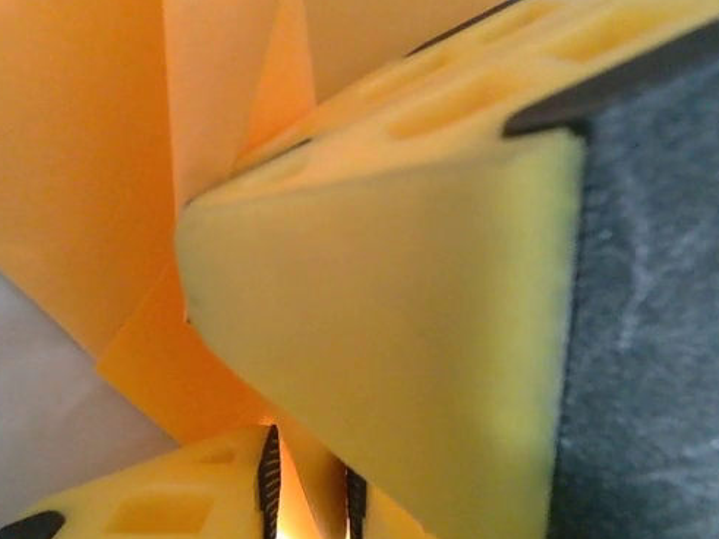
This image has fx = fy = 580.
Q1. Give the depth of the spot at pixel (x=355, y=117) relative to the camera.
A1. Roughly 0.060 m

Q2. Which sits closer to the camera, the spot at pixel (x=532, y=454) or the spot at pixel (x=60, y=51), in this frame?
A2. The spot at pixel (x=532, y=454)

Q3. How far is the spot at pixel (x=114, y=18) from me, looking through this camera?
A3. Roughly 0.069 m

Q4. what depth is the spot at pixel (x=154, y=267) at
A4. Roughly 0.080 m

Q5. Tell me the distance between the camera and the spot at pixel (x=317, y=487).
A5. Roughly 0.088 m

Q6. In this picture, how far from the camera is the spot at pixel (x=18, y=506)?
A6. Roughly 0.073 m

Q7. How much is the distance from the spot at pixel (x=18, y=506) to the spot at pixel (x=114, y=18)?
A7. Roughly 0.065 m

